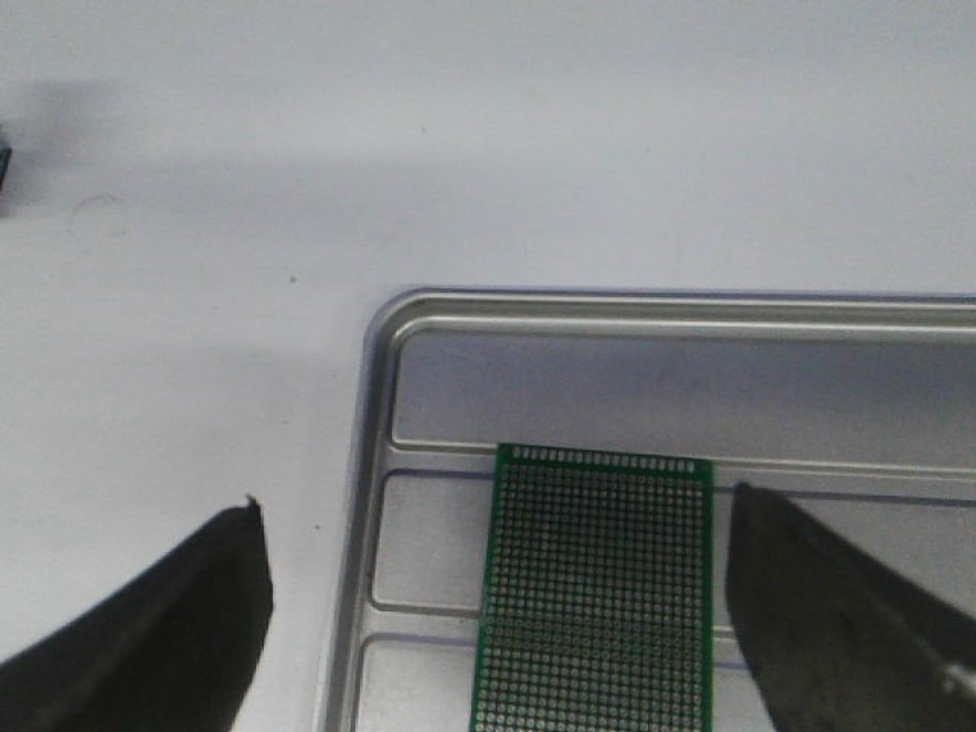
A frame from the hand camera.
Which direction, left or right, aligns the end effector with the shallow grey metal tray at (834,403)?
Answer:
Right.
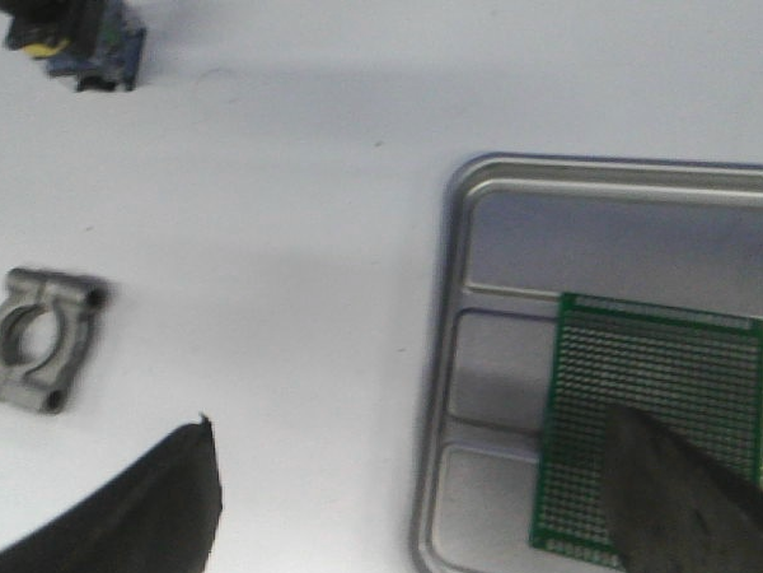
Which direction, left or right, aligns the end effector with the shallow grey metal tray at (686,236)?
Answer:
Right.
